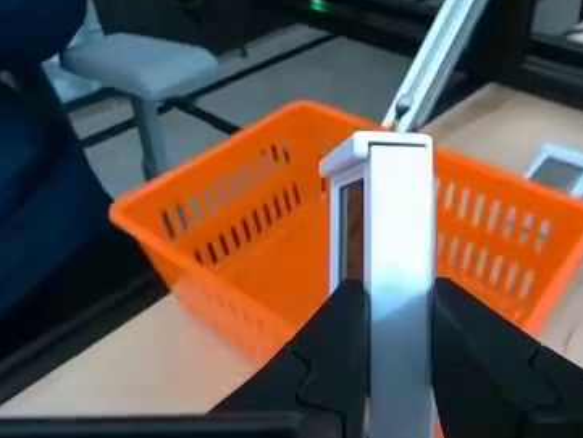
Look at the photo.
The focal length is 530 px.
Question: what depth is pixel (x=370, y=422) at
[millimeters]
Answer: 98 millimeters

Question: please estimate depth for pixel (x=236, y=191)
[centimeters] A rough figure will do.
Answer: 25 centimeters

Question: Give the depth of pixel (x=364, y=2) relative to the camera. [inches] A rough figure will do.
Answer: 20 inches

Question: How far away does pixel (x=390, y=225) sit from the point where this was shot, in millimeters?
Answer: 102 millimeters

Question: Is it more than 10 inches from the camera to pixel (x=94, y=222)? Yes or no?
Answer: yes

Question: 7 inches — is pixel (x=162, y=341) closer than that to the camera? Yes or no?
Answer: no

